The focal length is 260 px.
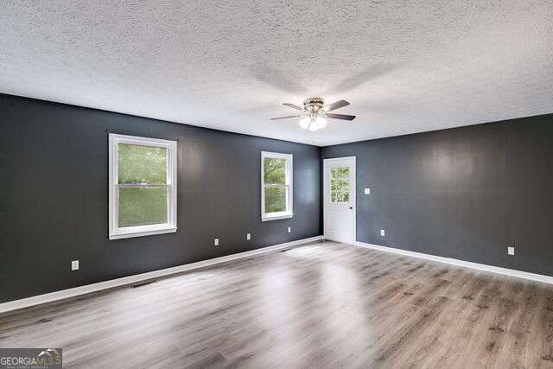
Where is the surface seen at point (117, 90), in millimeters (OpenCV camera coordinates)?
(-1807, -1067, 2965)

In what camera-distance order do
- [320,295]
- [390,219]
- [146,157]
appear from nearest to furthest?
[320,295]
[146,157]
[390,219]

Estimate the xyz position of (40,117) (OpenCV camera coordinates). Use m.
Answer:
(-2.93, -0.84, 3.25)

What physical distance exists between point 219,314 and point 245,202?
2661 mm

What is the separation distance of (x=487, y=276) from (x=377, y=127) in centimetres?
299

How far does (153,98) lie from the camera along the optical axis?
128 inches

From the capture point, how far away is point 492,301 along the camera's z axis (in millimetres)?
3270

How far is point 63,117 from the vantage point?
3.41 metres

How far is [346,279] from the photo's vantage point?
400 cm

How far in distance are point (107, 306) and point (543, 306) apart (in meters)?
5.19

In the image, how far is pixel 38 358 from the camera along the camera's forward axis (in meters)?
2.21

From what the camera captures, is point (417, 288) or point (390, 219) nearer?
point (417, 288)

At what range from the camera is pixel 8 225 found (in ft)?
10.0

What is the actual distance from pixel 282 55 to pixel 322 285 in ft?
9.99

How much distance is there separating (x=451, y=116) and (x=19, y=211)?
19.7 ft

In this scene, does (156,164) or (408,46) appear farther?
(156,164)

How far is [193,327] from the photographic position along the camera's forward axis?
2.66 meters

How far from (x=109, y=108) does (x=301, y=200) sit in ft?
14.3

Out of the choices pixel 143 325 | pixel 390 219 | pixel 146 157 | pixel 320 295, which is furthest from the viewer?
pixel 390 219

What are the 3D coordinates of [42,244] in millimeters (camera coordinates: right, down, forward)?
(-2907, 742, 3254)

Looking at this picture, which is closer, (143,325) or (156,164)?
(143,325)

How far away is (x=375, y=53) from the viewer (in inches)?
84.0

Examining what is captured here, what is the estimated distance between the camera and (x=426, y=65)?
2.34m
